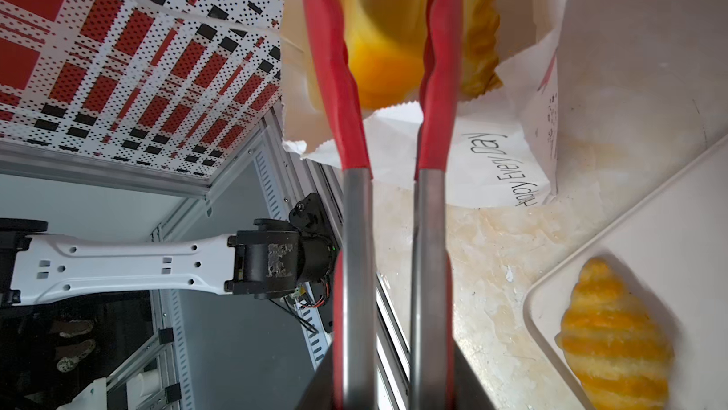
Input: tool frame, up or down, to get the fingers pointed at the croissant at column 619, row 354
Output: Down
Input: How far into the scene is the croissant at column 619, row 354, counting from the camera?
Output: Approximately 241 mm
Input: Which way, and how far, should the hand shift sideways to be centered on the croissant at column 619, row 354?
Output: 184 mm right
